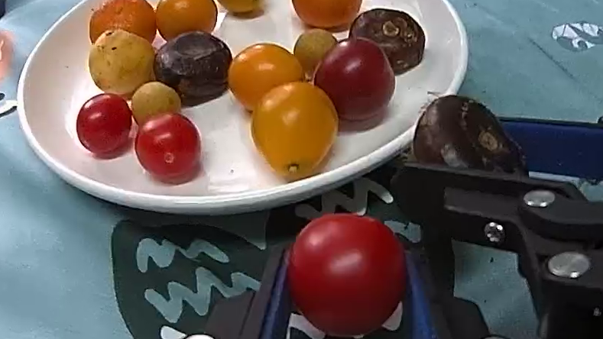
the red cherry tomato width estimate: 2.9 cm
the dark brown round fruit observed depth: 13.4 cm
nearest pick (the red cherry tomato, the white plate): the red cherry tomato
